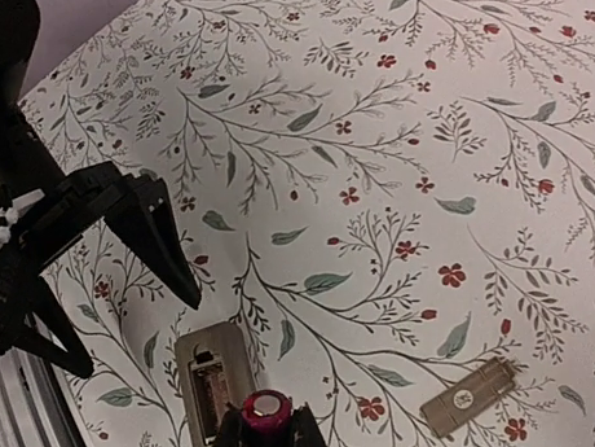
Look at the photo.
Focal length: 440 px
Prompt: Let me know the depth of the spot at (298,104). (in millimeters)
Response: 369 mm from the camera.

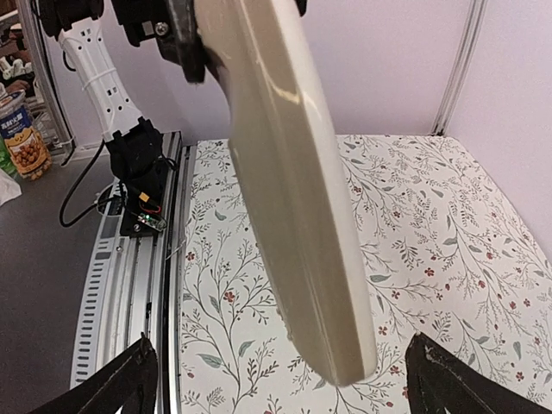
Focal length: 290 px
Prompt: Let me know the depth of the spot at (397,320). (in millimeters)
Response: 365 mm from the camera.

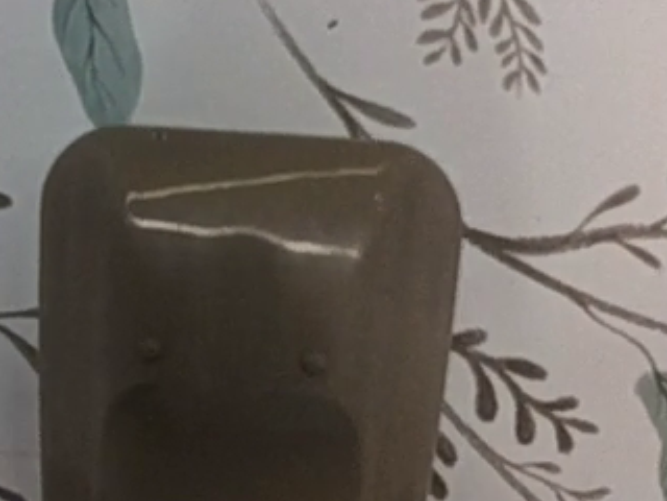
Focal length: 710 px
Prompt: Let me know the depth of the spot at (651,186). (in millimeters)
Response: 102 mm from the camera.

